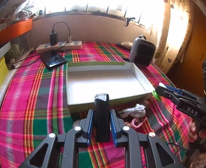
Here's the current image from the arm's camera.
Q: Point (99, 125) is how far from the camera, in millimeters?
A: 98
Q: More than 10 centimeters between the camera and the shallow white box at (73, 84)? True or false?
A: true
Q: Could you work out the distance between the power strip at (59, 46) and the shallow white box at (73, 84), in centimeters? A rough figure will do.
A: 27
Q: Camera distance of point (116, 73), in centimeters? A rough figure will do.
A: 30
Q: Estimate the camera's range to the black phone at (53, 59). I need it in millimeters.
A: 286
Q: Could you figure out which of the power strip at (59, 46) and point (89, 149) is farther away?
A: power strip at (59, 46)
